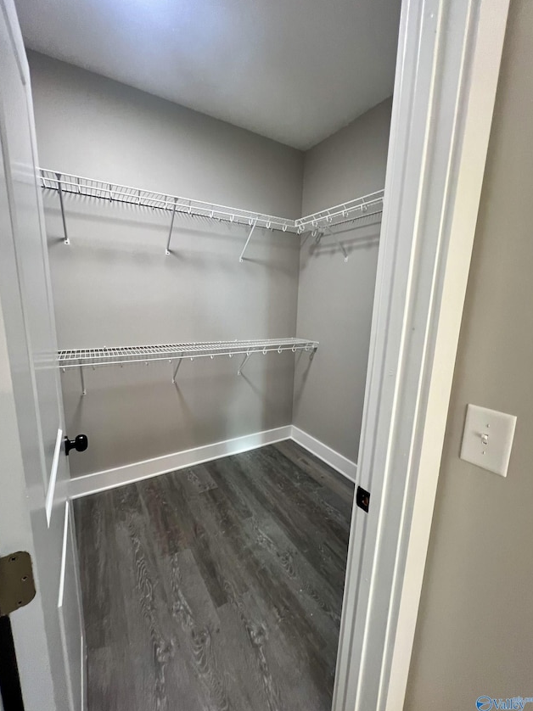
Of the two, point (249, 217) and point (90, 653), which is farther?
point (249, 217)

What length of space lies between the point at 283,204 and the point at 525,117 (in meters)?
2.22

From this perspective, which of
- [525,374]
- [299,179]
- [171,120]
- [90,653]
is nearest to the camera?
[525,374]

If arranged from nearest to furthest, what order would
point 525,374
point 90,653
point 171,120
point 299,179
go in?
point 525,374 → point 90,653 → point 171,120 → point 299,179

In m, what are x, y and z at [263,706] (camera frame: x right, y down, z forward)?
(-0.01, 1.20, 1.01)

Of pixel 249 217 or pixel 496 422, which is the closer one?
pixel 496 422

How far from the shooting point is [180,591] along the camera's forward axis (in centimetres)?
137

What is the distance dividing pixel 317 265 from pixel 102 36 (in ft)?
5.93

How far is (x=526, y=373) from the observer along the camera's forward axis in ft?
1.66

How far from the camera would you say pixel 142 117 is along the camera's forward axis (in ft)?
6.06

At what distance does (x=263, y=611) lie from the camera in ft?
4.28

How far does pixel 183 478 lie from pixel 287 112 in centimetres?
268

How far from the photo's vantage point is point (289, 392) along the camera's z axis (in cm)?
286

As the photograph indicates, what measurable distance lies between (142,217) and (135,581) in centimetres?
207

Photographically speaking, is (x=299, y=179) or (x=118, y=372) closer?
(x=118, y=372)

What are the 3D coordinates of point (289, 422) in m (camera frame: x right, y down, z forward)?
(0.23, 0.66, 2.91)

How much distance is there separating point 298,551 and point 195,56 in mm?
2703

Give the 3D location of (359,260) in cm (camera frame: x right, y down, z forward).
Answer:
(67, -68, 212)

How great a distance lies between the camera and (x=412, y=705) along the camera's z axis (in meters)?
0.73

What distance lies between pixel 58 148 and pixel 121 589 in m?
2.33

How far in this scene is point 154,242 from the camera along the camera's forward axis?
6.58 ft

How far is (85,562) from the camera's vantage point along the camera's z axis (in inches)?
59.5

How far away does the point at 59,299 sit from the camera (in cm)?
176
